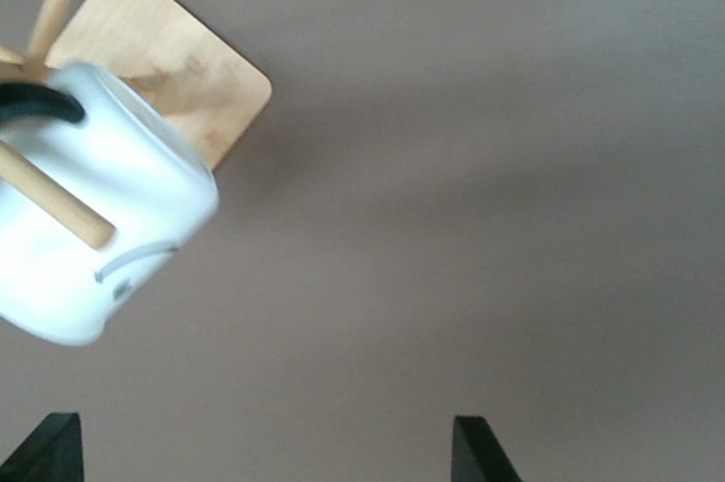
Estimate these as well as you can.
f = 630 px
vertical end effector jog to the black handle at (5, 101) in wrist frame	Up: 0.095 metres
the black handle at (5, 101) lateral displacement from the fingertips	Left: 0.091 metres
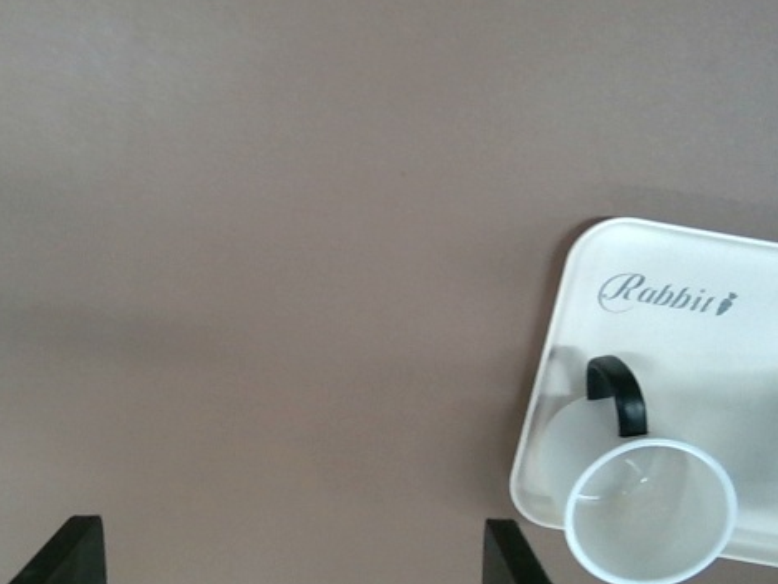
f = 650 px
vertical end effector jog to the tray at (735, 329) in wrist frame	Up: 0.027 metres
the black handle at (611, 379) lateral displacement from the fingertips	Right: 0.171 metres
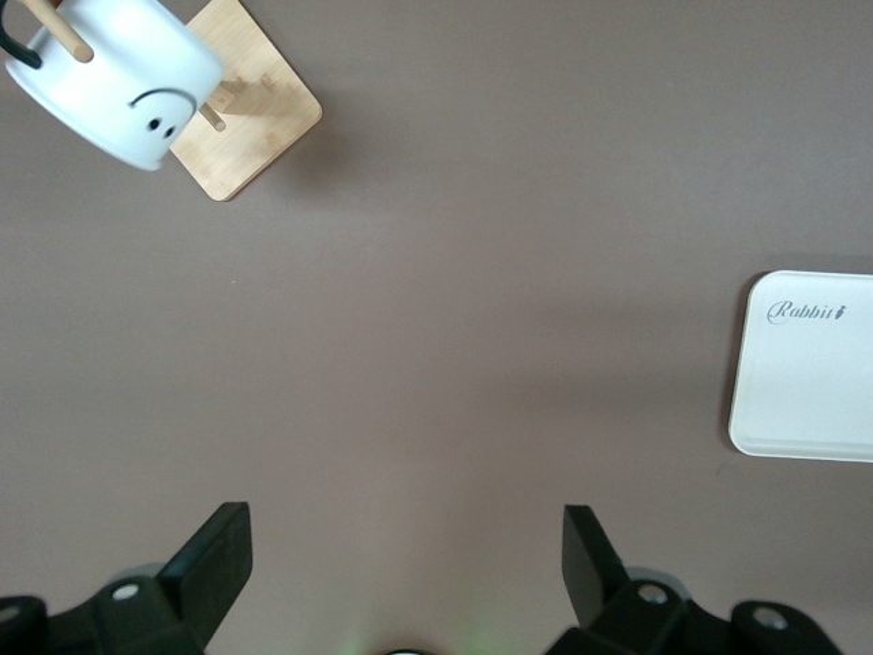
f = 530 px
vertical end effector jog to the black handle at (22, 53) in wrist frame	Up: 0.204 metres
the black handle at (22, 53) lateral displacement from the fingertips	Left: 0.220 metres
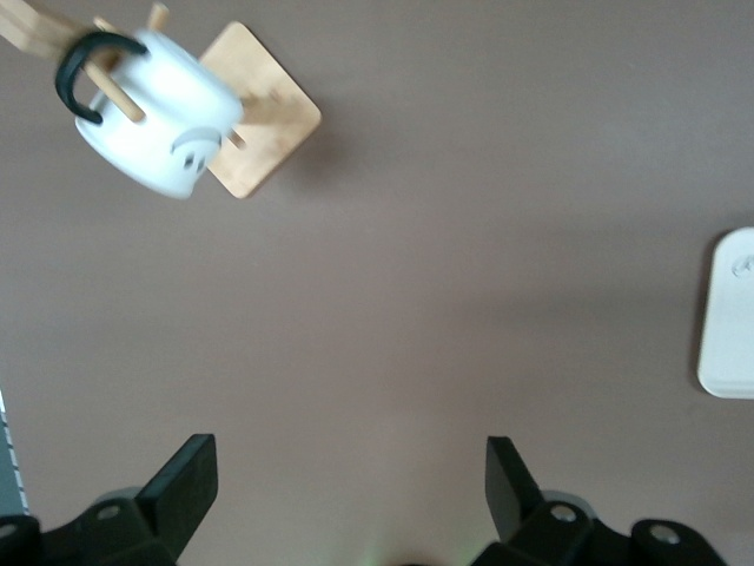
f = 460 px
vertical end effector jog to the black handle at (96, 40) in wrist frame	Up: 0.207 metres
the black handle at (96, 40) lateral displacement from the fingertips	Left: 0.171 metres
